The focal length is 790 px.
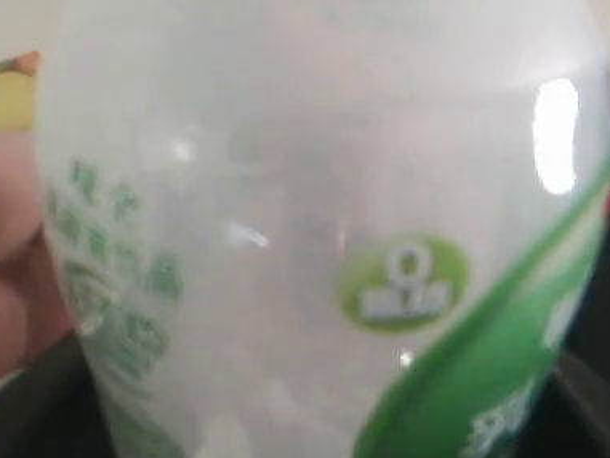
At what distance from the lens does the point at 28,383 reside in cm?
9.6

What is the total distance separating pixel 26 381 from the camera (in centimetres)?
9.6

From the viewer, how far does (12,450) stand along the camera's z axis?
81mm

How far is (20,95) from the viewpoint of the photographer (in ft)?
0.652

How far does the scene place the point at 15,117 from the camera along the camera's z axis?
19.7cm

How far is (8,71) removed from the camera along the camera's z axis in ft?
0.660

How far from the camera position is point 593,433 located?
8.8cm

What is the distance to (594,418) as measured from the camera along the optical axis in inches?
3.54

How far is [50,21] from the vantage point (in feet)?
0.865
